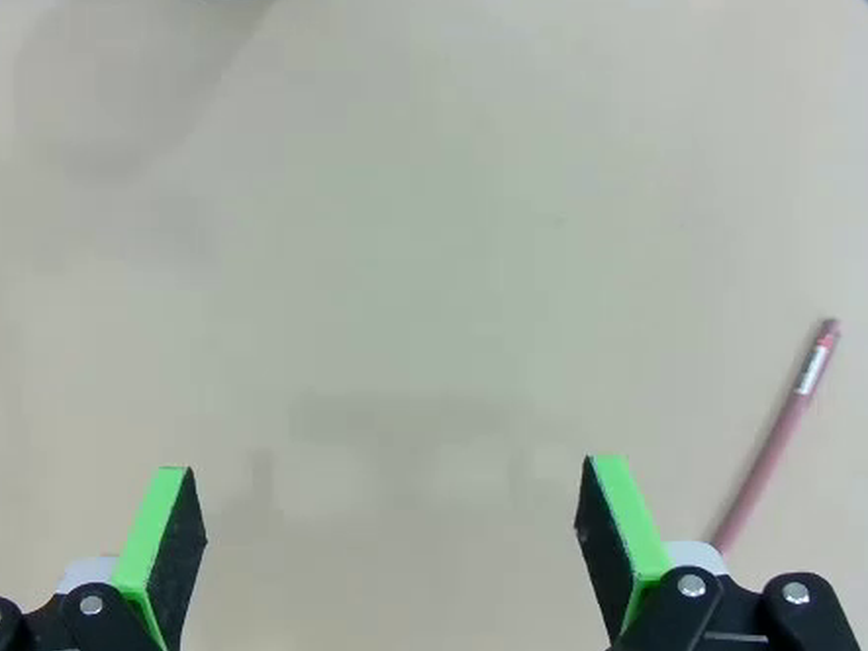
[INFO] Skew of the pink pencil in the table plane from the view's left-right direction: 54 deg
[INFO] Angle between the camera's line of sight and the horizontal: 76 deg
